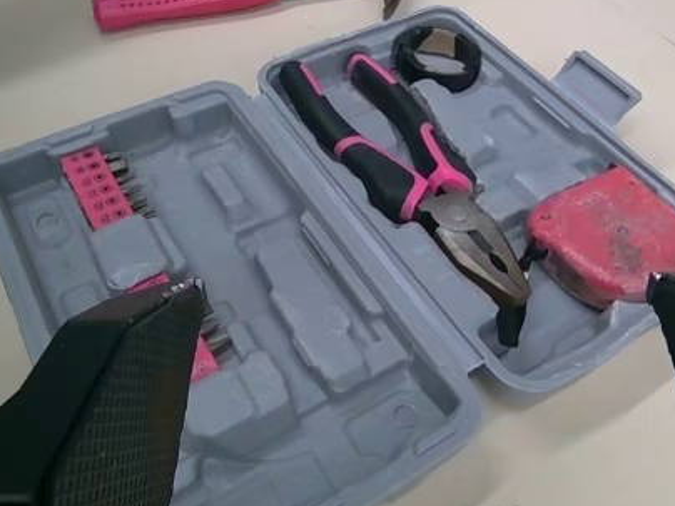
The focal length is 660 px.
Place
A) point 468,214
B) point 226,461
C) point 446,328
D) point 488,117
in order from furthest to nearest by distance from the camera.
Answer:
point 488,117 → point 468,214 → point 446,328 → point 226,461

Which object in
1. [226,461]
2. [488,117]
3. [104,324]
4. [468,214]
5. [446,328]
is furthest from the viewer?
[488,117]

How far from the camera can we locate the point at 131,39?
14.35 inches

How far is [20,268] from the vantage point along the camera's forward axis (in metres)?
0.25

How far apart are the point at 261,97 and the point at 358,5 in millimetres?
119

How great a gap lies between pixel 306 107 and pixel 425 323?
0.12 metres

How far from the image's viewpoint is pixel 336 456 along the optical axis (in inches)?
8.43

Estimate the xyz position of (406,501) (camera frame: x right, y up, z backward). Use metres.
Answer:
(0.022, -0.080, -0.211)

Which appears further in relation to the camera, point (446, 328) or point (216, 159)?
point (216, 159)

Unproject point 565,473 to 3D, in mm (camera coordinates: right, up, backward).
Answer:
(76, -73, -217)

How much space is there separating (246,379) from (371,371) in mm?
43

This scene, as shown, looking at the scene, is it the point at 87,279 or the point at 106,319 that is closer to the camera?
the point at 106,319

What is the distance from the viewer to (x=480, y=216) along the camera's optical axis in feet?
0.88

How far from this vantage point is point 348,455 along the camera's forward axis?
0.21 meters

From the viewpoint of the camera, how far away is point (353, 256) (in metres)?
0.25

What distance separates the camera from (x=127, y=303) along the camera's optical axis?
0.280 feet

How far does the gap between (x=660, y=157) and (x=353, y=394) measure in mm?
199

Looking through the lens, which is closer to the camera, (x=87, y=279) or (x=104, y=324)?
(x=104, y=324)

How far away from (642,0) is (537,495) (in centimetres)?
33.0

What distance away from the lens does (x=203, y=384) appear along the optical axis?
0.22 m

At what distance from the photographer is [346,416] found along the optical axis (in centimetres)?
22.2

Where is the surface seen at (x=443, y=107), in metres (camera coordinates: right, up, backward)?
(0.050, 0.069, -0.309)
